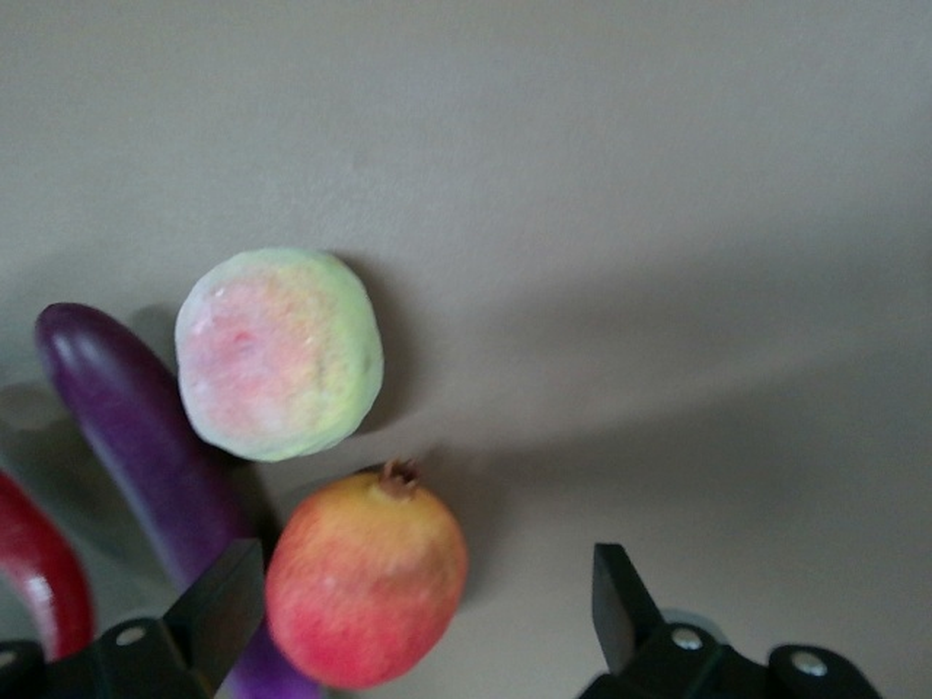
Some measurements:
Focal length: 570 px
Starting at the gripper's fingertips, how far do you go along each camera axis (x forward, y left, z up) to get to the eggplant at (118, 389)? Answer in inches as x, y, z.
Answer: (1.7, 4.7, 1.8)
